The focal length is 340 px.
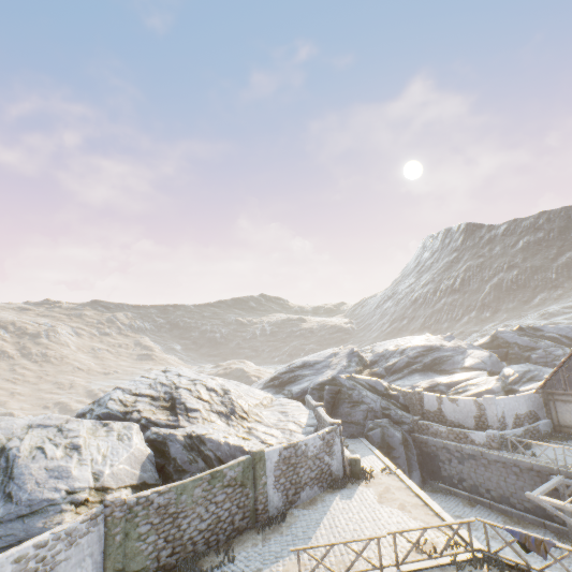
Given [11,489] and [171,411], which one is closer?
[11,489]

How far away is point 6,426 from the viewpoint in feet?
57.1

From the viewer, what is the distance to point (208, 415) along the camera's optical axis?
24.0 m

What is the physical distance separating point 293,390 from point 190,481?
21497mm

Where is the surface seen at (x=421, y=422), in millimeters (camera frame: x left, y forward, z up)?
(-10875, 27674, -10933)

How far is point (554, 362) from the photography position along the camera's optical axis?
3670 cm

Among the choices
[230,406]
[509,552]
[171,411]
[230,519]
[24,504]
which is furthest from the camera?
[230,406]

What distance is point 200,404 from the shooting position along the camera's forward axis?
81.5 ft

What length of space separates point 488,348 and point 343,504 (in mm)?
35972

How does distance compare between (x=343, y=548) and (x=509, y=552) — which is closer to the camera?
(x=343, y=548)

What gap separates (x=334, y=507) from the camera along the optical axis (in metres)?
17.7

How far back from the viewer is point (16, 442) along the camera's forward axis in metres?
15.9

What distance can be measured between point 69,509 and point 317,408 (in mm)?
17030

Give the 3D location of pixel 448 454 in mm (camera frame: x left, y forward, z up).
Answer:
(-11893, 25330, -12335)

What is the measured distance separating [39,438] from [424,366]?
1358 inches

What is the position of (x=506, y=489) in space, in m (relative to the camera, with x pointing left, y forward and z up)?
(-13.78, 21.62, -12.75)

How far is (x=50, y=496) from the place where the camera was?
13501mm

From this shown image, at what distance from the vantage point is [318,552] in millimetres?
14285

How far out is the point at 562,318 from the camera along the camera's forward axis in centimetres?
6800

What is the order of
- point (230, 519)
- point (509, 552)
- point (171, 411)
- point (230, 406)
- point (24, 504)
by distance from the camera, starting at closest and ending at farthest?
point (24, 504) < point (230, 519) < point (509, 552) < point (171, 411) < point (230, 406)

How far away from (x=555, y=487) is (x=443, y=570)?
39.3ft

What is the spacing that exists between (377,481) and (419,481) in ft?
25.6
